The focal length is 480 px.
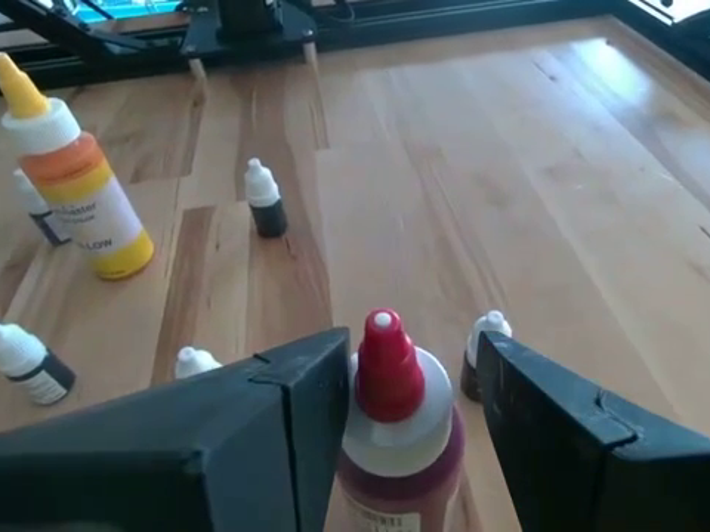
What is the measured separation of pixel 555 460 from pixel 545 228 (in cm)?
22.8

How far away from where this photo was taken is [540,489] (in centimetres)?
7.4

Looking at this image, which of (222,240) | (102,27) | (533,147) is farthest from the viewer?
(102,27)

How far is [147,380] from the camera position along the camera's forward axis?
0.231 metres

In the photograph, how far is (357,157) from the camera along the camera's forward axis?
13.50 inches

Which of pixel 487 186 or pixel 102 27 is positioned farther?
pixel 102 27

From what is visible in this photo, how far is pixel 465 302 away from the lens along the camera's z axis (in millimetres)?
244

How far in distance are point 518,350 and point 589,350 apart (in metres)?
0.149

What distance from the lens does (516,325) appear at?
23.1cm

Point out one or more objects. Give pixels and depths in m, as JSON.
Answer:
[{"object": "white shoulder", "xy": [443, 421], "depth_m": 0.101}, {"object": "tall yellow bottle", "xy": [79, 192], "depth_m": 0.237}]

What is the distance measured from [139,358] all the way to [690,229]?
305mm

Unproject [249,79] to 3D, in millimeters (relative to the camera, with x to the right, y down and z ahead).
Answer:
(-98, -173, 448)

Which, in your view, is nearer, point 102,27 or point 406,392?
point 406,392

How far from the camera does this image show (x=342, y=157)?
345 mm

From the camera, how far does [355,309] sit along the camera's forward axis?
0.248 meters

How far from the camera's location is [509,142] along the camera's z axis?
1.109 ft

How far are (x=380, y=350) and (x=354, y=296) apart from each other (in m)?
0.161

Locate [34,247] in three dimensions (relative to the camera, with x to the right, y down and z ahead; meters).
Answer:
(-0.200, -0.012, 0.306)
